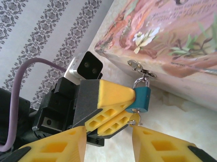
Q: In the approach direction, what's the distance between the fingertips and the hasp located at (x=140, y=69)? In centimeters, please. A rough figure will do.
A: 6
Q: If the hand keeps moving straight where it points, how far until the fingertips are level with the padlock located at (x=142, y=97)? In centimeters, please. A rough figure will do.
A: 4
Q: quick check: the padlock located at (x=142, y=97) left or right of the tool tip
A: right
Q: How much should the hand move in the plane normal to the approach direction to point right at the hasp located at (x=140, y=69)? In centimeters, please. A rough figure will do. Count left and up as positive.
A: [-3, +2]
